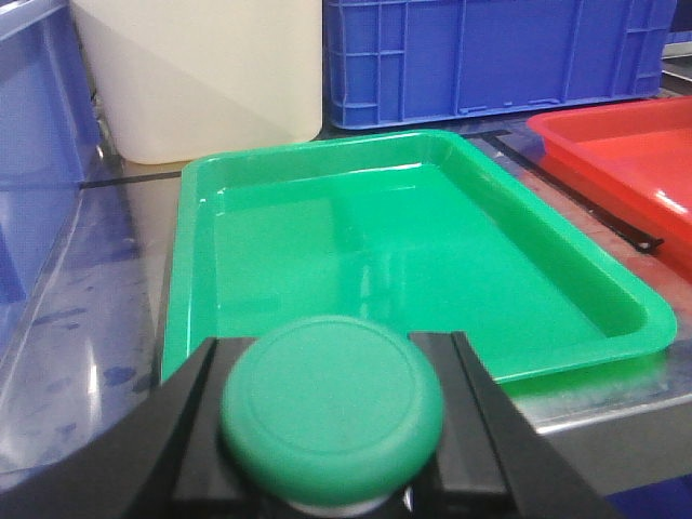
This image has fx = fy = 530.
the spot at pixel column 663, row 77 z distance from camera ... 70.8 cm
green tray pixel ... column 411, row 248
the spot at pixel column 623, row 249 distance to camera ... 38.3 cm
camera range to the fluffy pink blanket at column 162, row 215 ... no fluffy pink blanket in this image
